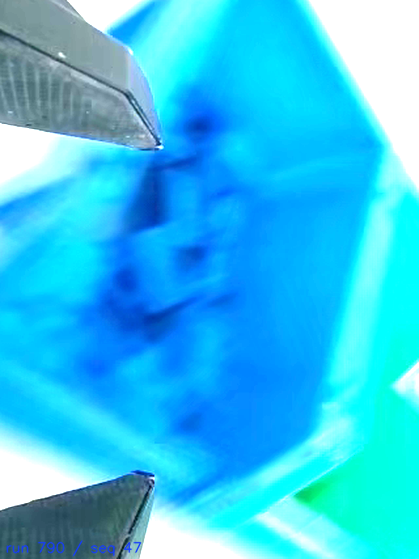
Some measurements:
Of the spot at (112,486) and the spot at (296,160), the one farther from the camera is the spot at (296,160).
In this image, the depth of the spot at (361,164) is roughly 22.7 centimeters.
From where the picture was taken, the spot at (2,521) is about 8.0 centimeters away.
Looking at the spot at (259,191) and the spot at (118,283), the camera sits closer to the spot at (118,283).
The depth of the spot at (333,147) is 23.3 centimeters.
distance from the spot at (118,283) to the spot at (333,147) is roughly 11.5 centimeters
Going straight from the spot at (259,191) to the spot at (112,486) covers 17.8 centimeters.
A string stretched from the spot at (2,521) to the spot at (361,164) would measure 19.8 centimeters.
